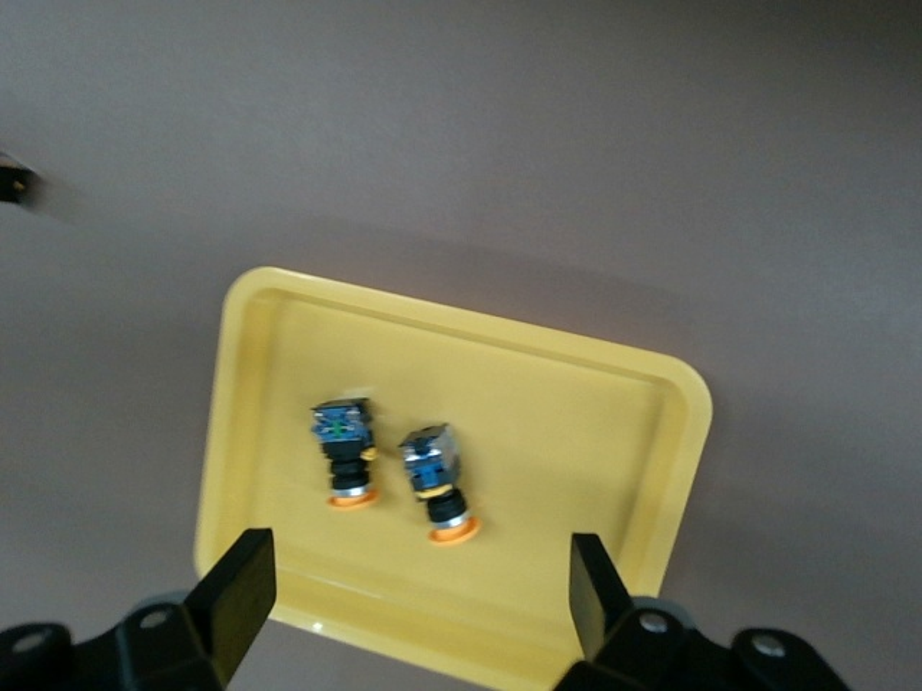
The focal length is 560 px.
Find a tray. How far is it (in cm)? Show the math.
Location: (581, 431)
Endpoints: (210, 438), (674, 542)
Span in pixels = sqrt((674 - 210)^2 + (542 - 438)^2) = 476 px
Physical span ≈ 33.2 cm
Distance = focal length * physical span / span in pixels = 560 * 33.2 / 476 = 39.1 cm
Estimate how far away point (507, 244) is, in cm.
37.8
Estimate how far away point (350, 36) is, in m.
0.374
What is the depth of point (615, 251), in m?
0.366
